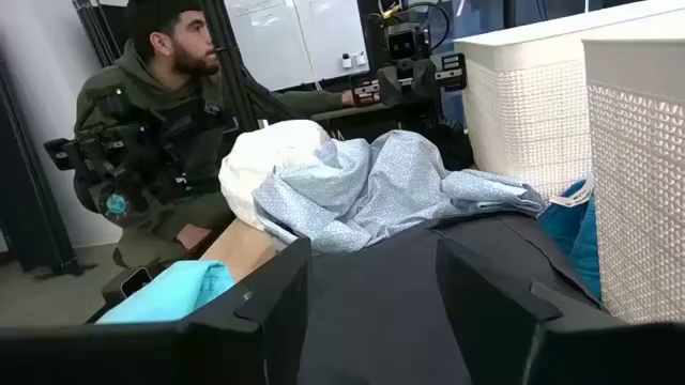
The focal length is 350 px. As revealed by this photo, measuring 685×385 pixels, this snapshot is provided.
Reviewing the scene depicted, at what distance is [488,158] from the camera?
19.84 inches

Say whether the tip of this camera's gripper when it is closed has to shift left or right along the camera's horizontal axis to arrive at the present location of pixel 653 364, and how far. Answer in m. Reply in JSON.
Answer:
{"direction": "right", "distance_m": 0.025}

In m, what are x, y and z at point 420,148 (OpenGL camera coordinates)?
(0.102, 0.062, -0.472)

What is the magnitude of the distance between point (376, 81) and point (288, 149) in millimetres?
202

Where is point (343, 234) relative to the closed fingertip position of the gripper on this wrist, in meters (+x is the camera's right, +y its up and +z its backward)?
(-0.013, -0.028, -0.289)

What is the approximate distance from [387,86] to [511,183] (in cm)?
26.0

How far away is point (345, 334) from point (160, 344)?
261 mm

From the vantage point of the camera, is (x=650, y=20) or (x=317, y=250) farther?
(x=317, y=250)

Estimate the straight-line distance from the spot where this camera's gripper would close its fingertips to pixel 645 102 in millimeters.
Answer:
143

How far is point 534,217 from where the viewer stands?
34.1 centimetres

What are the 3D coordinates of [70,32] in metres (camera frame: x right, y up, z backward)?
(-2.065, 1.211, -2.569)

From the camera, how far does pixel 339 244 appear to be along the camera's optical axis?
39.6 cm

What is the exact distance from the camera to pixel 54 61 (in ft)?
8.255

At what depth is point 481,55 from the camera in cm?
38.2

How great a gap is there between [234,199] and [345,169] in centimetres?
23.7

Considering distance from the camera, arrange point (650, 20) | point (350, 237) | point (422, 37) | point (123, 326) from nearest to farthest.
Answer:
point (123, 326) → point (650, 20) → point (350, 237) → point (422, 37)

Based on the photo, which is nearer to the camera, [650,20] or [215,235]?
[650,20]

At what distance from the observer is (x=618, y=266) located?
21.0 centimetres

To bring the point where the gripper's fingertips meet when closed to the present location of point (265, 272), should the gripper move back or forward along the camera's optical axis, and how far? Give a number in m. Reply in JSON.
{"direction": "back", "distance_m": 0.029}

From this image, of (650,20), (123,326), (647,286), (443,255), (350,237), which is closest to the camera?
(123,326)

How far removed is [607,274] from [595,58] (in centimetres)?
13.9

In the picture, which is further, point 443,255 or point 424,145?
point 424,145

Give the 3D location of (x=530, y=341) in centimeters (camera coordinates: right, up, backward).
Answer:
(3.3, -2.7, -6.2)

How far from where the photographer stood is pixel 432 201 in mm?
432

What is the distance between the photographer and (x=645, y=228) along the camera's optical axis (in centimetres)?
17.3

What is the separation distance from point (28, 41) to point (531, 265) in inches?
135.08

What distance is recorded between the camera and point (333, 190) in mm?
460
